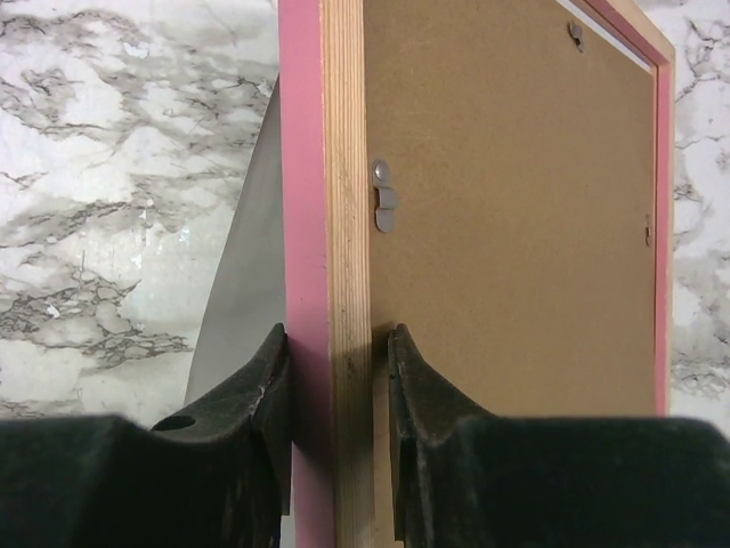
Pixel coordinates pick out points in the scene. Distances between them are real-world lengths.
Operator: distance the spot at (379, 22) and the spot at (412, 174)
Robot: approx. 4.9cm
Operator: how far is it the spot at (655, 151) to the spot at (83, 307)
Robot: approx. 42.6cm
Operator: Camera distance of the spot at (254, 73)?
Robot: approx. 30.5cm
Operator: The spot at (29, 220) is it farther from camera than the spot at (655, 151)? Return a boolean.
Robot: false
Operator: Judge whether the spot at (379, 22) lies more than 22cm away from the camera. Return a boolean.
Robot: false
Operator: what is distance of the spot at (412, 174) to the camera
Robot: approx. 15.2cm
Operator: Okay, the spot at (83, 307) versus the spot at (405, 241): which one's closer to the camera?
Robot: the spot at (405, 241)
